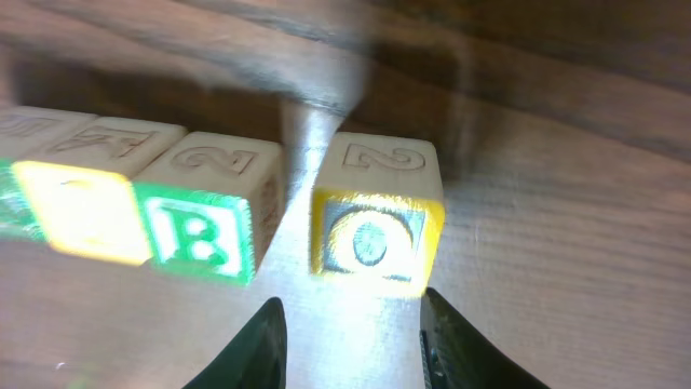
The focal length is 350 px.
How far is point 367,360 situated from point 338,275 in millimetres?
94

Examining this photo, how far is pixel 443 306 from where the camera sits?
8.0 cm

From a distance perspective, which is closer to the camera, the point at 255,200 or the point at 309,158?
the point at 255,200

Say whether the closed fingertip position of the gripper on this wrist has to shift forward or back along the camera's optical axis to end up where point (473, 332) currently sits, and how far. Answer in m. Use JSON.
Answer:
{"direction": "back", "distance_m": 0.026}

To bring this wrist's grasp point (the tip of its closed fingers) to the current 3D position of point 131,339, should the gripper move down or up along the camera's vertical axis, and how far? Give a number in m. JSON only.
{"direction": "down", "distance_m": 0.043}

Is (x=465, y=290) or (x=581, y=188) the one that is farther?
(x=465, y=290)

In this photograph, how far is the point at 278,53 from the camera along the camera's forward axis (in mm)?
92

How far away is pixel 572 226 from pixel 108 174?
130 mm

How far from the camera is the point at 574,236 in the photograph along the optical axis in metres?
0.108

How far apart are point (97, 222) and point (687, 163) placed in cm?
15.6

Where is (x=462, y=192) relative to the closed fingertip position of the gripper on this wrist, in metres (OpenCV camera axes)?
(0.037, -0.035, 0.011)

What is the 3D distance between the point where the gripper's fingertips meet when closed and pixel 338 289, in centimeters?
4.3

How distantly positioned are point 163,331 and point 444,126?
0.165 meters

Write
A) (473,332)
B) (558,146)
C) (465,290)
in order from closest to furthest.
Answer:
(473,332)
(558,146)
(465,290)

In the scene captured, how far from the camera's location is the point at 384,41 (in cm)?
8.6

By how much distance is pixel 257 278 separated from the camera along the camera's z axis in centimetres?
14.1

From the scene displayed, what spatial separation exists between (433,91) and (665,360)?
13.8 centimetres

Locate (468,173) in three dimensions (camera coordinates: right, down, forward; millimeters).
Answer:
(37, -6, 102)

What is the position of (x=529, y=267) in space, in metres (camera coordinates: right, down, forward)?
(0.063, 0.025, 0.117)

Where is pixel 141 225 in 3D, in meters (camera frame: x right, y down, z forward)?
(-0.052, 0.008, 0.091)

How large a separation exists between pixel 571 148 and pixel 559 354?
0.092m

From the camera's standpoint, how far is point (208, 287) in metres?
0.149

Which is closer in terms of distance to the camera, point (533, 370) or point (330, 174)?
point (330, 174)

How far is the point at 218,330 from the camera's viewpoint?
16.5 cm

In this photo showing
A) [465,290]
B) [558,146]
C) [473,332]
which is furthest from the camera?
[465,290]

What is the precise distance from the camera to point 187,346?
0.178 m

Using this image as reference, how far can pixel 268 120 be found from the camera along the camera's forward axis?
102mm
